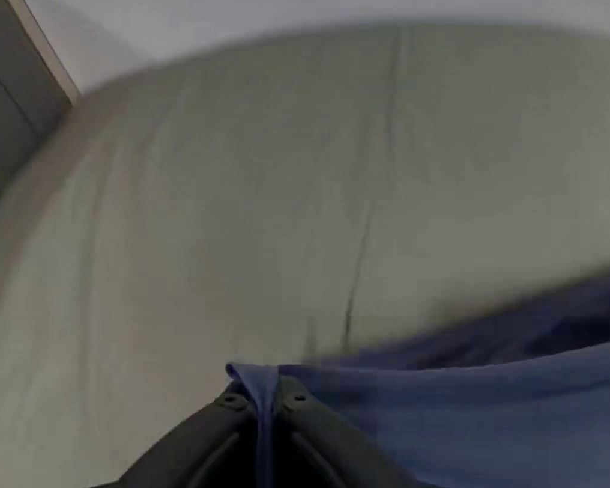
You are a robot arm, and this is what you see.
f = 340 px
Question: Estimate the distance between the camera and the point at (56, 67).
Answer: About 58.7 cm.

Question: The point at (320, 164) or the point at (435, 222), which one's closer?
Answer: The point at (435, 222).

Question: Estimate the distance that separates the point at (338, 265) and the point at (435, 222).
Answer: About 8.3 cm.

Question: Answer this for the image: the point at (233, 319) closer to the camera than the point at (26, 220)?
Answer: Yes.

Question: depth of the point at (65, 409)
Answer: About 20.0 cm.

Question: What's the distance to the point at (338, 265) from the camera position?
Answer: About 24.3 cm.

